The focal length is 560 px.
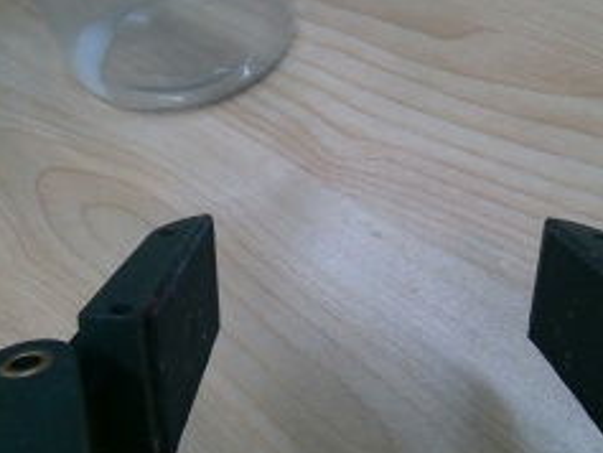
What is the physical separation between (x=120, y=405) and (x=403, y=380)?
68 mm

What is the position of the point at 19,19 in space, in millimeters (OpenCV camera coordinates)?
(-106, -78, 214)

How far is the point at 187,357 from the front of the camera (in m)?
0.08

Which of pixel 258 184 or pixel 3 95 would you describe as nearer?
pixel 258 184

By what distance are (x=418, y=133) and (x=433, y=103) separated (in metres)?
0.01

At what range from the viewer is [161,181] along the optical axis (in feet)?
0.52

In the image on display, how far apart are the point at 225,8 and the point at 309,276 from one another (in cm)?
7.8

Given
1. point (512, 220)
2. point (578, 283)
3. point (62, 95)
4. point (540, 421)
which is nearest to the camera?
point (578, 283)

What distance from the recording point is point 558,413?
0.368 feet

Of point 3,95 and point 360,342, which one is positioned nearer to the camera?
point 360,342

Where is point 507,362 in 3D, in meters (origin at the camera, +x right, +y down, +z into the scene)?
(0.046, 0.030, 0.119)

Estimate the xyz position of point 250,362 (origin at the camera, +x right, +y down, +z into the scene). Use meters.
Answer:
(-0.011, 0.031, 0.126)

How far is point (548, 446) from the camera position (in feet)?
0.36

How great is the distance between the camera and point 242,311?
134 mm

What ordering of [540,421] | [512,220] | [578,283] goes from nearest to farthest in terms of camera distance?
1. [578,283]
2. [540,421]
3. [512,220]

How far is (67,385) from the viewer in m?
0.06

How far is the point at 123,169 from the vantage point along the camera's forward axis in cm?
16.4

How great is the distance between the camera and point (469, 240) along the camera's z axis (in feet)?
0.45

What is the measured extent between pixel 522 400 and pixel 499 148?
0.07 meters

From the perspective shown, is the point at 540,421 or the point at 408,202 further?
the point at 408,202

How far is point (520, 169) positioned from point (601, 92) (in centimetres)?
4.1

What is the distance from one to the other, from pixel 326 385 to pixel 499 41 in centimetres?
12.7

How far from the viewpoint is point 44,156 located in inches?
6.71
